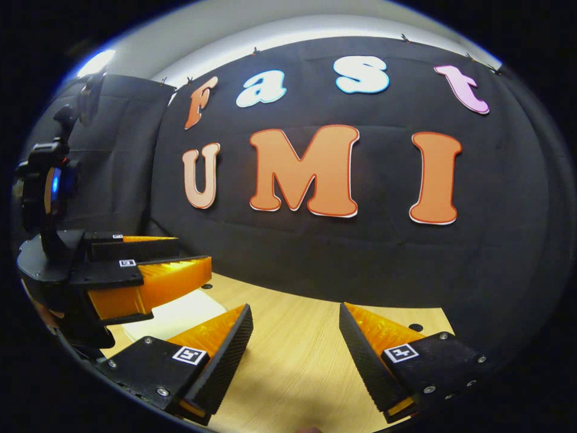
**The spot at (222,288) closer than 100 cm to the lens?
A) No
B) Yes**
B) Yes

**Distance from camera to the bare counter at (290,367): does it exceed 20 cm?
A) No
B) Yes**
B) Yes

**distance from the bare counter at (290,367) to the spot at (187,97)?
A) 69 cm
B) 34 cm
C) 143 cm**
C) 143 cm

